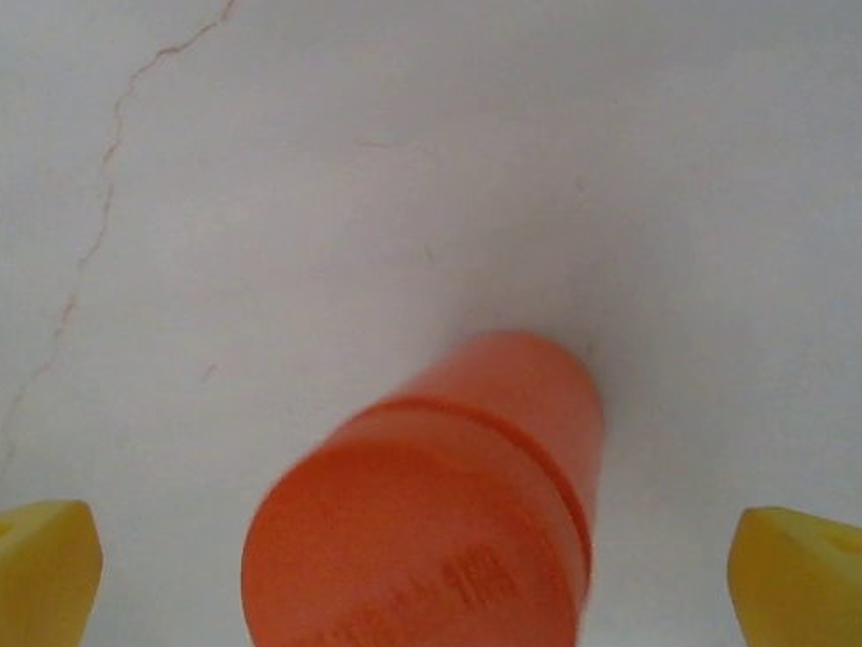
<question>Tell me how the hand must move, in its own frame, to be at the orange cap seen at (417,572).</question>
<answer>0.0 centimetres right, 0.6 centimetres down, 0.1 centimetres back</answer>
